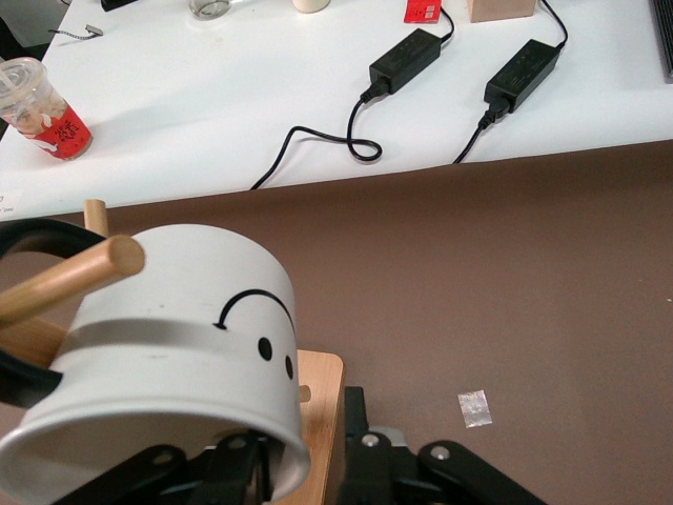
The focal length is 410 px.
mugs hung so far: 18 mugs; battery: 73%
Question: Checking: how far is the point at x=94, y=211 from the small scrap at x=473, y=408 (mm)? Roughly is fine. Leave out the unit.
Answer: 340

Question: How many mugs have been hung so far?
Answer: So far, 18 mugs have been hung.

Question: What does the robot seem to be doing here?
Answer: It seems to be handling a white mug with a face drawn on it, near a wooden stand with pegs.

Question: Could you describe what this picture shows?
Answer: A white mug with a simple drawn face sits upside down near a wooden stand and black gripper parts, with a brown surface below and a white table holding black power adapters and an iced drink behind.

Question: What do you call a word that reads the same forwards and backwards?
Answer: It is called a palindrome.

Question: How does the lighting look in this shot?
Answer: Bright and fairly even

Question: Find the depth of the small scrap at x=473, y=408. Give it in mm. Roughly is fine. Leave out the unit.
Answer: 372

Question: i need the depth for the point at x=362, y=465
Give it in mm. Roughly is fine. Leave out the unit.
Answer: 103

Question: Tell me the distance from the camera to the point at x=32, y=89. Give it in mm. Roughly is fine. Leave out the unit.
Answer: 550

